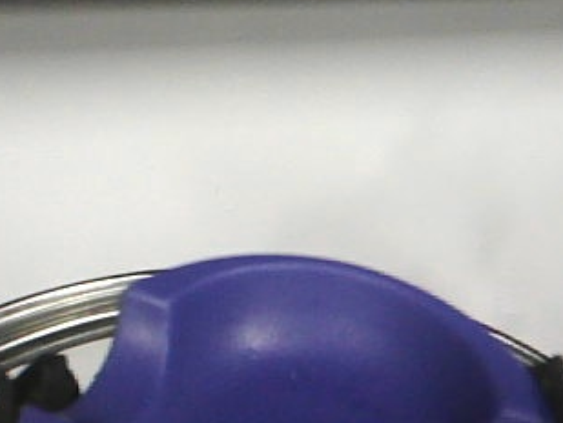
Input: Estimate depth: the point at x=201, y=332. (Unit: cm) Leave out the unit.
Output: 11.4
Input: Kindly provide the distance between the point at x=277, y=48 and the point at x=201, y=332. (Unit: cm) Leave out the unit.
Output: 29.4
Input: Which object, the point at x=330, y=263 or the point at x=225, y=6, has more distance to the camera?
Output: point at x=225, y=6
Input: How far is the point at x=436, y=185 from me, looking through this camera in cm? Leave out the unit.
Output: 44.5
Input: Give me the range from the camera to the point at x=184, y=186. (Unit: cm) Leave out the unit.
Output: 40.8
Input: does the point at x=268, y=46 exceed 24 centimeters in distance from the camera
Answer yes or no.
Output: Yes
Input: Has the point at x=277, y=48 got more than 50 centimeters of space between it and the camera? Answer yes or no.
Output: No
